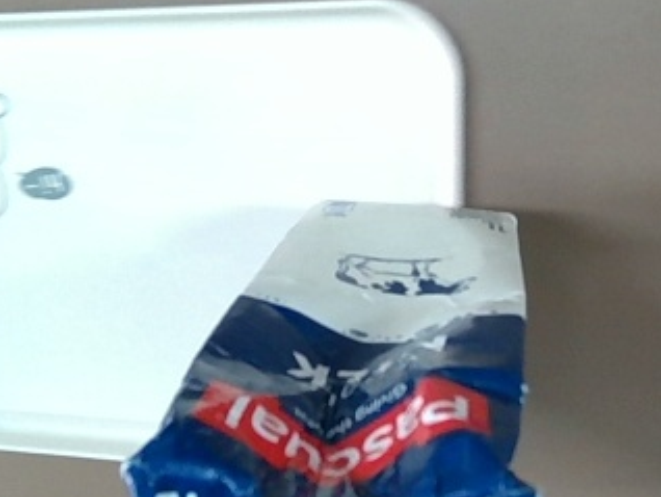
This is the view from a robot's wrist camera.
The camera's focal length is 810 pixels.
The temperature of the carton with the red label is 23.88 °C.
<question>Let me check the distance from point 208,21 to the milk located at 348,452. Use cm. Number only.</question>
<answer>26.4</answer>
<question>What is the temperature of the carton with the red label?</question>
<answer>The carton's temperature is 23.88 °C.</answer>
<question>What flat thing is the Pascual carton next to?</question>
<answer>A white, tray-like surface</answer>
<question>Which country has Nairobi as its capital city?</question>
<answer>Nairobi is the capital of Kenya.</answer>
<question>Guess how far point 190,223 is from the lens. Use cm. Number only.</question>
<answer>37.4</answer>
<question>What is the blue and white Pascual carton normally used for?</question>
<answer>It is used to store and pour milk.</answer>
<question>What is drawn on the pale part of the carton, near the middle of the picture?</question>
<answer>A cow</answer>
